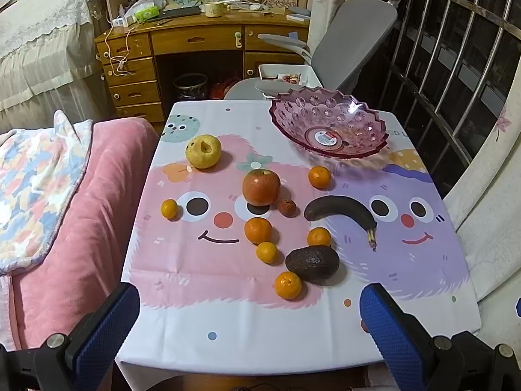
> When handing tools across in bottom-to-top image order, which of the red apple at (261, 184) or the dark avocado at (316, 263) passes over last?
the red apple
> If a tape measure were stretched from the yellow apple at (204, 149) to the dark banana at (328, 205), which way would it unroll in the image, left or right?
right
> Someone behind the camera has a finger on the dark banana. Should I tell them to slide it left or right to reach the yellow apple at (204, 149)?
left
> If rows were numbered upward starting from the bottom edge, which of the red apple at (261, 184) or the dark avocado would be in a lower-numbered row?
the dark avocado
